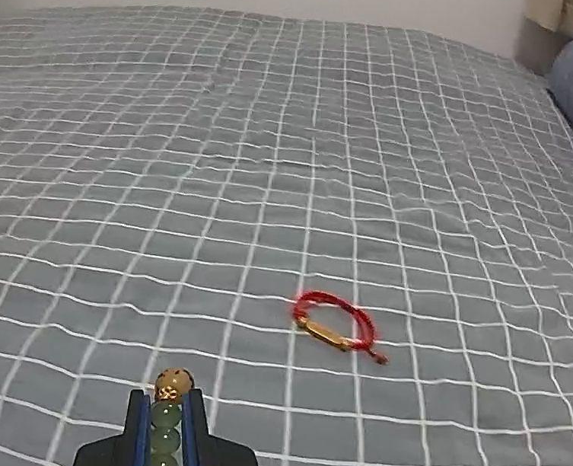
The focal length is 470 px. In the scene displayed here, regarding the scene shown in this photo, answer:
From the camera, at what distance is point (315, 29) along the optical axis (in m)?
1.023

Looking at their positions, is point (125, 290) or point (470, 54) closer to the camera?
point (125, 290)

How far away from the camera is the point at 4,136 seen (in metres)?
0.604

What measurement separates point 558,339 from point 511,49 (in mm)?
955

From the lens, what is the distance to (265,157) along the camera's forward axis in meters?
0.610

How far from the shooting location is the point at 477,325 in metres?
0.400

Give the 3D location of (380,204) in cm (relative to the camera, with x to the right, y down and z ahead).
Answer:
(11.3, -3.5, 55.3)

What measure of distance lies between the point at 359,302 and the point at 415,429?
0.423 ft

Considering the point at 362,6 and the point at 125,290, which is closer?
the point at 125,290

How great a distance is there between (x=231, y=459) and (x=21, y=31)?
1.216 m

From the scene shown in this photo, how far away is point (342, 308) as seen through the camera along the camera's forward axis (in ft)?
1.291

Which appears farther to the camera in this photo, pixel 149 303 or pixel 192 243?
pixel 192 243

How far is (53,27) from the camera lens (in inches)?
38.36

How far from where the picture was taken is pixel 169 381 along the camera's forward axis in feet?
0.408

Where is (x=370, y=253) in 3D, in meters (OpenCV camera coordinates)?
(0.085, 0.019, 0.470)

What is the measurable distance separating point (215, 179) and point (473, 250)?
31.1cm

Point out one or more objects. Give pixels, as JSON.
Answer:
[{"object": "red cord bracelet", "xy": [337, 327]}]

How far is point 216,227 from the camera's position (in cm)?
46.9
